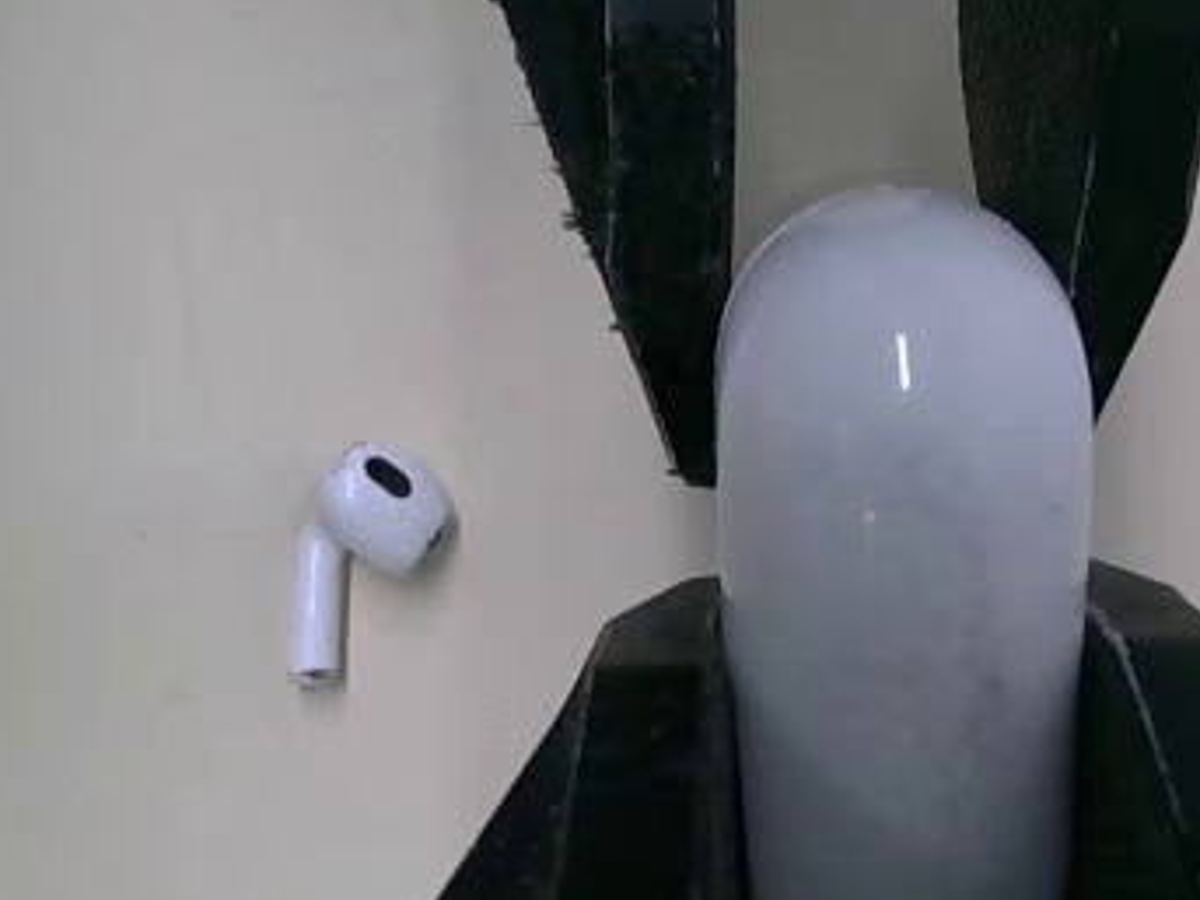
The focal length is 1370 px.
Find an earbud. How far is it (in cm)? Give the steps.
Pixel: (386, 513)
Edge pixels: (292, 631), (419, 460)
Span in the image = √((419 - 292)² + (631 - 460)²) = 213 px
Real span ≈ 2.6 cm
Distance from the camera = focal length · real span / span in the image = 1370 · 2.6 / 213 = 16.7 cm
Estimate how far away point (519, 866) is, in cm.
6.5
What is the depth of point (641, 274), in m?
0.081
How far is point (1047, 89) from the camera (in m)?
0.091
